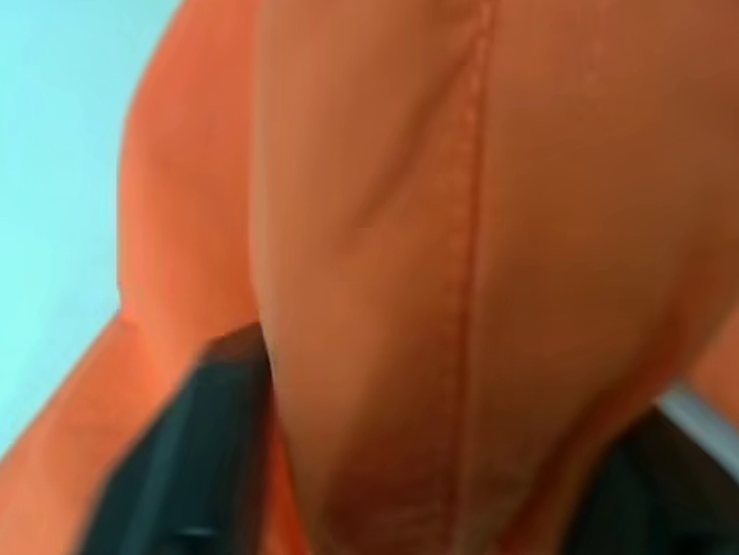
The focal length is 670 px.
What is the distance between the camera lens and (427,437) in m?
0.067

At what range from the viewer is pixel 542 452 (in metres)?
0.068

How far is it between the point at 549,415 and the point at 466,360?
0.035ft

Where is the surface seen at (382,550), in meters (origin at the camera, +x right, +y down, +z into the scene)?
(0.001, 0.031, 0.075)

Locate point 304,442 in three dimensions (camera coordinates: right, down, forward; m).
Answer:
(-0.007, 0.018, 0.071)

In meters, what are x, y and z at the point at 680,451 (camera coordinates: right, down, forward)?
(0.031, 0.017, 0.067)

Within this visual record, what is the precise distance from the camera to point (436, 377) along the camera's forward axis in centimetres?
6.4

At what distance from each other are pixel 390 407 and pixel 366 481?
0.010 m

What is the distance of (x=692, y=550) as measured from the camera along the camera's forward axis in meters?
0.066

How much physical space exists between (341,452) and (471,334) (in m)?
0.019

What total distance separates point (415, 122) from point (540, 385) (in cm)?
2.7

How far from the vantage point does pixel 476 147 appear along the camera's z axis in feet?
0.201

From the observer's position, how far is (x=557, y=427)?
0.218 ft

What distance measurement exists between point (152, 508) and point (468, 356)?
33 millimetres

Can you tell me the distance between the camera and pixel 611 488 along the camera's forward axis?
0.217ft

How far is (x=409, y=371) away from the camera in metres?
0.064

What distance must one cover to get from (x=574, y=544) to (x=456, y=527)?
1.3cm

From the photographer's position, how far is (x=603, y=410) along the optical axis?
0.067 m
